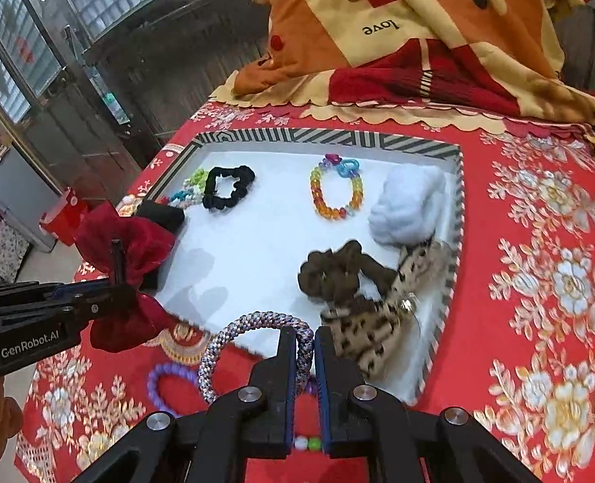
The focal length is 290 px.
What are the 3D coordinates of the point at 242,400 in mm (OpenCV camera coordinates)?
(-15, 44, 73)

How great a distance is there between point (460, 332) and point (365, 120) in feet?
0.92

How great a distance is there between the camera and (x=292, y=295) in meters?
0.23

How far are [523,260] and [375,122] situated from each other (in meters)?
0.24

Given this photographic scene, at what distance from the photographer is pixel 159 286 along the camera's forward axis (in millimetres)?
278

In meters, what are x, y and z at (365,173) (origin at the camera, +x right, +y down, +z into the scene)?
(0.069, -0.069, 0.290)

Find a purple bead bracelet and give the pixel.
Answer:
(167, 385)

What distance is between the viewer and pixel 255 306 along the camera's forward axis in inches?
9.31

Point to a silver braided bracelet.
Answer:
(243, 328)

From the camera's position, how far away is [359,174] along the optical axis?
0.955ft

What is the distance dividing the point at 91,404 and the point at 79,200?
2.35m

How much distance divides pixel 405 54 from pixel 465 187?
256mm

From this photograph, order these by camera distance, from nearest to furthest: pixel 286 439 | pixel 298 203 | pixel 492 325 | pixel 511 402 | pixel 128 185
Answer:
pixel 286 439 → pixel 511 402 → pixel 492 325 → pixel 298 203 → pixel 128 185

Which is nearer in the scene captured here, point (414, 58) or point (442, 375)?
point (442, 375)

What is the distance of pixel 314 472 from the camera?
151 millimetres

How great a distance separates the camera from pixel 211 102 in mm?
505

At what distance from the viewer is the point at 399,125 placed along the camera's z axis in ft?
1.09

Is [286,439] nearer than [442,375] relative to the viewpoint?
Yes

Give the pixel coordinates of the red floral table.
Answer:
(558, 280)

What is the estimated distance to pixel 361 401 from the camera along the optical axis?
0.236 feet
